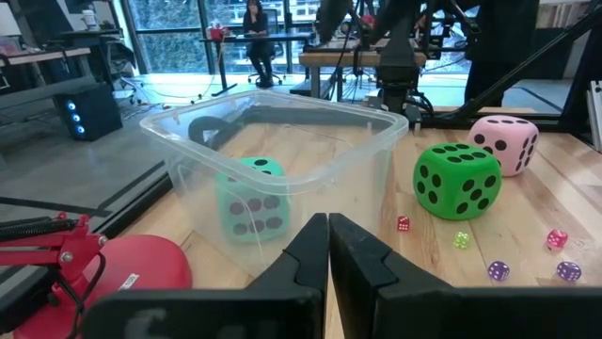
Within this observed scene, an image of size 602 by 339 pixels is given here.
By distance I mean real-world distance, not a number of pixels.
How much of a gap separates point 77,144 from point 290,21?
304.9cm

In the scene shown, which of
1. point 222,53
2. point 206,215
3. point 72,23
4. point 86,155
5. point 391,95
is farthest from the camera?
point 222,53

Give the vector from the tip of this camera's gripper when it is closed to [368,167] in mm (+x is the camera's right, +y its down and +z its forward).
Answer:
(50, -24, 170)

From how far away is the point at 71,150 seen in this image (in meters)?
2.97

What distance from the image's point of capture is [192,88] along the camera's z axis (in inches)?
177.08

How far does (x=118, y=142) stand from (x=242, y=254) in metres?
3.36

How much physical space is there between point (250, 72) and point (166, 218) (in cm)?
461.7

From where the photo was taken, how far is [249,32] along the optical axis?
13.848ft

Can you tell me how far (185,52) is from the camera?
4781mm

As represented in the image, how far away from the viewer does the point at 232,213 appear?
0.951 ft

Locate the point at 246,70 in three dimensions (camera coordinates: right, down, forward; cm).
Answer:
(-86.7, -158.2, 470.9)

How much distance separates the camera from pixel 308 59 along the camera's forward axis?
196.5cm

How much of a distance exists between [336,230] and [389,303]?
0.121ft

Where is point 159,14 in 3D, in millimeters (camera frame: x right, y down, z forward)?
(-2174, -2390, 4572)

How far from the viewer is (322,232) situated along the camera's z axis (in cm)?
8.7

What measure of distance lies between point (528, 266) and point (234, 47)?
485.9 cm

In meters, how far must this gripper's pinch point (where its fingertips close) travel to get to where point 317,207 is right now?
0.14

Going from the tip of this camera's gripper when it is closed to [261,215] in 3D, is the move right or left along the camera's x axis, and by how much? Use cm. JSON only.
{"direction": "left", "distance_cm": 4.5}

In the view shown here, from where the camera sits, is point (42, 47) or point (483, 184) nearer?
point (483, 184)

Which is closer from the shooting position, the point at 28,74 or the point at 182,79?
the point at 28,74

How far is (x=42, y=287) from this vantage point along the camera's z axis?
0.844 feet

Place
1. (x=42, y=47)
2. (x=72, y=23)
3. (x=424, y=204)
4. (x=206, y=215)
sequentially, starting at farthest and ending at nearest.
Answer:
(x=72, y=23), (x=42, y=47), (x=424, y=204), (x=206, y=215)

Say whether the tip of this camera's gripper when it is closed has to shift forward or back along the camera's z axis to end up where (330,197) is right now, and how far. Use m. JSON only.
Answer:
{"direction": "forward", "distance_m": 0.144}

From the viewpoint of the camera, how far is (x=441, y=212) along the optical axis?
0.39 meters

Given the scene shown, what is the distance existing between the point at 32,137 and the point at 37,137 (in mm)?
41

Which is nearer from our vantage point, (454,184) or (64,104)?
(454,184)

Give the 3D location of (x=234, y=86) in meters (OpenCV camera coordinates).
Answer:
(-1.018, -1.286, 4.541)
